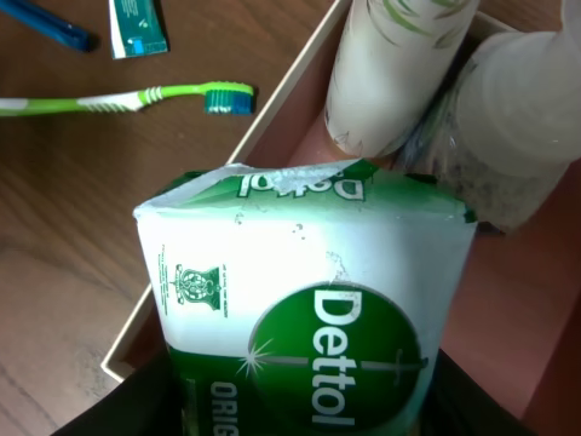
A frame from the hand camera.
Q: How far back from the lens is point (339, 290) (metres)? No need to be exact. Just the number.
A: 0.06
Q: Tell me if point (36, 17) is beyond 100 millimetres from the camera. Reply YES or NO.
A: YES
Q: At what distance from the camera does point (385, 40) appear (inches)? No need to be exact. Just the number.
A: 4
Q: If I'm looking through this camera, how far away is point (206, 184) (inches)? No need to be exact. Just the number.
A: 3
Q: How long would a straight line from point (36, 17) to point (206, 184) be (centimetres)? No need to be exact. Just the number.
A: 27
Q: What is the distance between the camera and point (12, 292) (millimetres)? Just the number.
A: 234
